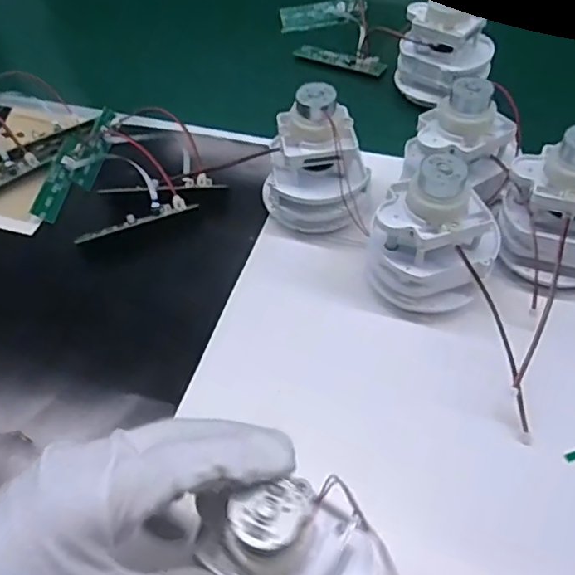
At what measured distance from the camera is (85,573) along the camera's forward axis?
0.183m

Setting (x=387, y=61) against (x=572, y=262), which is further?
(x=387, y=61)

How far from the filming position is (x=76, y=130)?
460 millimetres

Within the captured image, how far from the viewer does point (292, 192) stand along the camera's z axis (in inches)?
14.50

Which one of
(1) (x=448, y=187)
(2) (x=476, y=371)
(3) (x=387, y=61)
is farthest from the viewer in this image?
(3) (x=387, y=61)

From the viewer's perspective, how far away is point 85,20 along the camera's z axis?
3.762 feet

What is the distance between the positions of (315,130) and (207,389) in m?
0.169

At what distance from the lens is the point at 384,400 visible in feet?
1.226

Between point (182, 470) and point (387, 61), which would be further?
point (387, 61)

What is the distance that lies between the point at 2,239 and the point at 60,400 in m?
0.147

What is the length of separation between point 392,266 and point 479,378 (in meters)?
0.096

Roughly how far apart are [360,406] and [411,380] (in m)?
0.036

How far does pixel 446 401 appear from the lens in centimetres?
36.6

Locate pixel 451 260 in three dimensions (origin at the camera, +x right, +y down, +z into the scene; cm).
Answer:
(8.7, -1.5, 31.5)

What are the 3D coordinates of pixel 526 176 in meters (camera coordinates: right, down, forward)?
(0.132, -0.062, 0.329)

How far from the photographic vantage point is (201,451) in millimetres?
196

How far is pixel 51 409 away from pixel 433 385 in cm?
22.4

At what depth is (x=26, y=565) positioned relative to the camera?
7.01 inches

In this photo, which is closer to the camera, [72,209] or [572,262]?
[572,262]

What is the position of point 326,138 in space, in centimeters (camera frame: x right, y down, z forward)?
(2.3, -8.9, 35.1)

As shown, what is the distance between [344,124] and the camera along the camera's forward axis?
36.1 centimetres

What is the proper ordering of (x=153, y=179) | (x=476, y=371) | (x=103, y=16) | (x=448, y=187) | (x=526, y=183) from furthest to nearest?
1. (x=103, y=16)
2. (x=153, y=179)
3. (x=476, y=371)
4. (x=526, y=183)
5. (x=448, y=187)

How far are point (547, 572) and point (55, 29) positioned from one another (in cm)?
127.6
